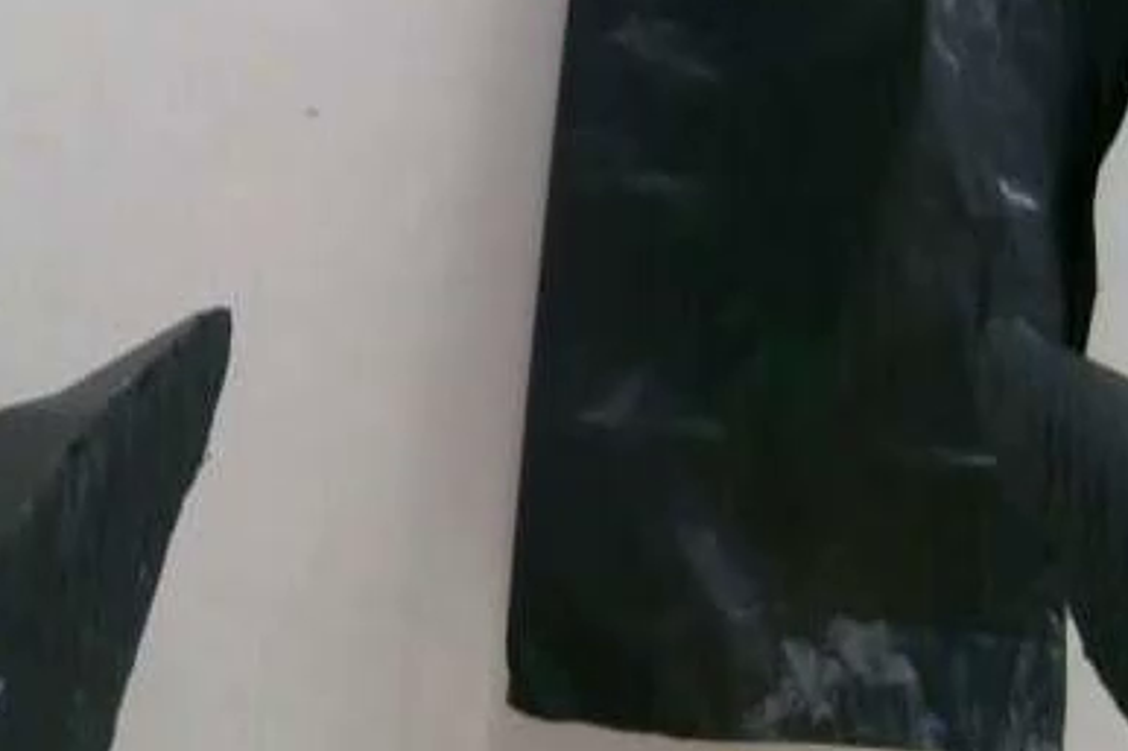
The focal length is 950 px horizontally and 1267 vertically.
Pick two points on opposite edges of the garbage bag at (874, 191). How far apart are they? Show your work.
Actual span ≈ 29.4 cm
Opposite edges: (553, 151), (1089, 218)
Span in pixels = √((1089 − 553)² + (218 − 151)²) = 540 px
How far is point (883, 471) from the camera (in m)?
0.503
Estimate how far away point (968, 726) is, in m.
0.518
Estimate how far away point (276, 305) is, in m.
0.532
